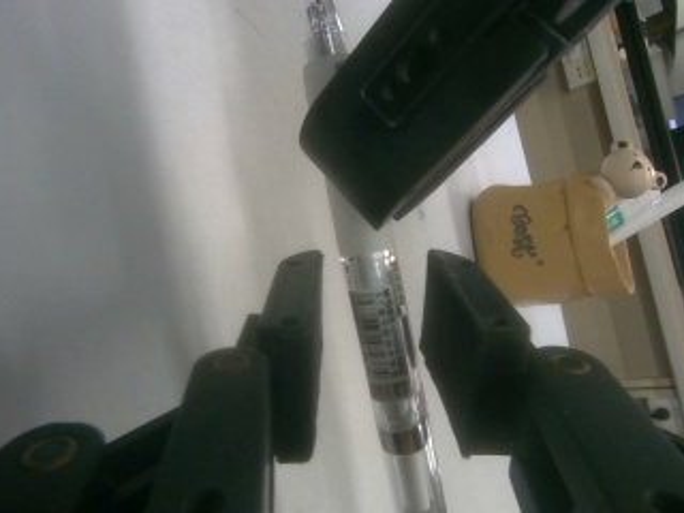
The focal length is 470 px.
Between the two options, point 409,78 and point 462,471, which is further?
point 462,471

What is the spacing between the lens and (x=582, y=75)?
151.5 cm

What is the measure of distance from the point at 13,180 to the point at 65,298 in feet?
0.085

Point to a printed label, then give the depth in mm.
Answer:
[379,343], 95 mm

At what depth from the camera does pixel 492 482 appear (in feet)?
0.813

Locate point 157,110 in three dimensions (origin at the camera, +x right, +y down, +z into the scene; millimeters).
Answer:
(-50, -40, 125)

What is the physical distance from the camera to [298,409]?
75 millimetres

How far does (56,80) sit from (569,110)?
5.707 feet

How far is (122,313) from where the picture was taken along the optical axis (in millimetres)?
105

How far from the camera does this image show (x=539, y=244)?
10.65 inches

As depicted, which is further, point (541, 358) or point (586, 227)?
point (586, 227)

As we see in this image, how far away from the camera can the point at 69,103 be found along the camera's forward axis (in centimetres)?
10.6

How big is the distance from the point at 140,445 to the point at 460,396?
0.050 meters

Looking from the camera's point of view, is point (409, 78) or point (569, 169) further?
point (569, 169)

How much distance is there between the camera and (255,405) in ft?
0.201

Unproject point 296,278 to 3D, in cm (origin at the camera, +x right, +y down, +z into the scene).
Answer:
(-0.9, 0.4, 9.0)

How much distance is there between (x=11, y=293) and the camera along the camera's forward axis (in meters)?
0.088

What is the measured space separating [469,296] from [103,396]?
79 mm
